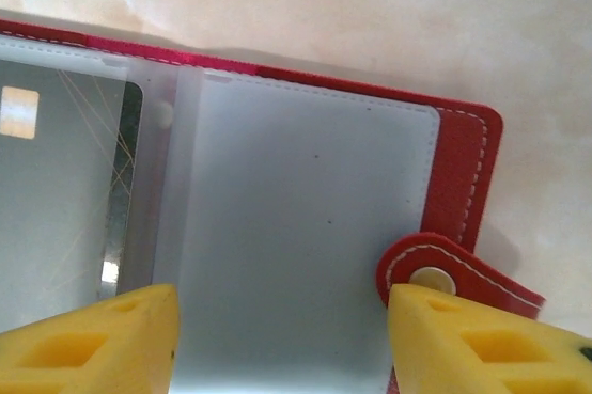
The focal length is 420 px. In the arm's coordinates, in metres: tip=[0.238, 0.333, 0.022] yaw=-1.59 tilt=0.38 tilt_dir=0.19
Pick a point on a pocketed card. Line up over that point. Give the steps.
Pocketed card: at (25, 206)
Going straight down, the gripper lands at: (286, 292)
Gap right in the image ~ -0.062 m
Gap up in the image ~ 0.020 m
Image right, in the arm's axes = (cos(yaw), sin(yaw)) = (cos(-1.59), sin(-1.59)) = (-0.019, -1.000)
Image up, in the arm's axes = (-sin(yaw), cos(yaw)) = (1.000, -0.019)
Move = gap right * image right + gap up * image up = -0.062 * (-0.019, -1.000) + 0.020 * (1.000, -0.019) = (0.021, 0.062) m
New position = tip + move = (0.238, 0.333) + (0.021, 0.062) = (0.259, 0.395) m
Length of the move = sqrt(0.021**2 + 0.062**2) = 0.065 m
Lined up before the move (within 0.02 m)? 0.065 >= 0.02, so no
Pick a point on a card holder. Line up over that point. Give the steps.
Card holder: at (465, 166)
Going straight down, the gripper lands at: (286, 292)
Gap right in the image ~ 0.042 m
Gap up in the image ~ 0.030 m
Image right, in the arm's axes = (cos(yaw), sin(yaw)) = (cos(-1.59), sin(-1.59)) = (-0.019, -1.000)
Image up, in the arm's axes = (-sin(yaw), cos(yaw)) = (1.000, -0.019)
Move = gap right * image right + gap up * image up = 0.042 * (-0.019, -1.000) + 0.030 * (1.000, -0.019) = (0.029, -0.043) m
New position = tip + move = (0.238, 0.333) + (0.029, -0.043) = (0.267, 0.290) m
Length of the move = sqrt(0.029**2 + (-0.043)**2) = 0.052 m
Lined up before the move (within 0.02 m)? 0.052 >= 0.02, so no
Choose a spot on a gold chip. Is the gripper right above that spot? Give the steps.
Gold chip: at (18, 112)
Going straight down, the gripper lands at: (286, 292)
Gap right in the image ~ -0.062 m
Gap up in the image ~ 0.043 m
Image right, in the arm's axes = (cos(yaw), sin(yaw)) = (cos(-1.59), sin(-1.59)) = (-0.019, -1.000)
Image up, in the arm's axes = (-sin(yaw), cos(yaw)) = (1.000, -0.019)
Move = gap right * image right + gap up * image up = -0.062 * (-0.019, -1.000) + 0.043 * (1.000, -0.019) = (0.044, 0.061) m
New position = tip + move = (0.238, 0.333) + (0.044, 0.061) = (0.282, 0.394) m
Length of the move = sqrt(0.044**2 + 0.061**2) = 0.075 m
Lined up (within 0.02 m)? 0.075 >= 0.02, so no
